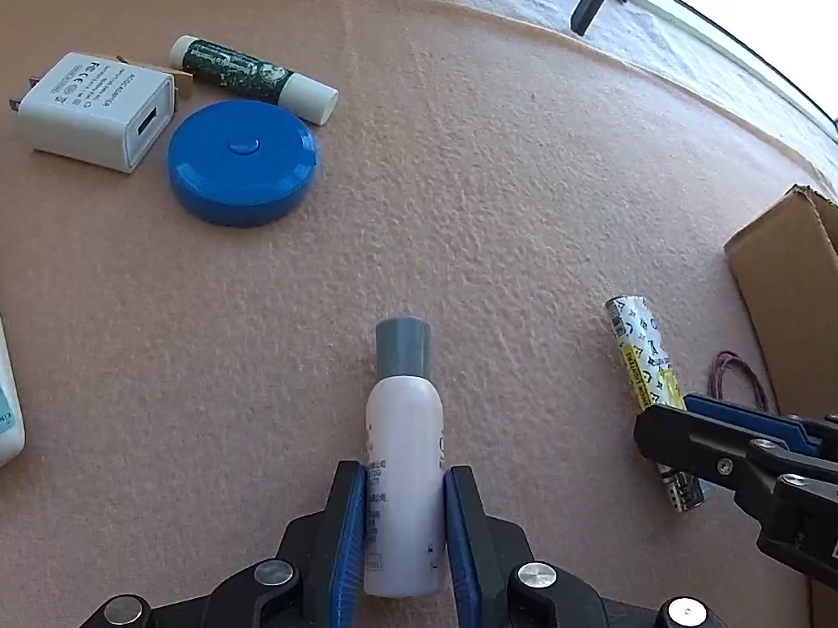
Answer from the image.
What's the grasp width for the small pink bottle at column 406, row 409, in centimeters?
approximately 1.8 cm

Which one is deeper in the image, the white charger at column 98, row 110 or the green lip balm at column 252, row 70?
the green lip balm

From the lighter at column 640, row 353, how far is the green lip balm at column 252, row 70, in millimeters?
approximately 176 mm

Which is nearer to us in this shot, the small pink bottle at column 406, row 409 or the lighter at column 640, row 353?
the small pink bottle

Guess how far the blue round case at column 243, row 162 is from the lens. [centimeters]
approximately 14.3 cm

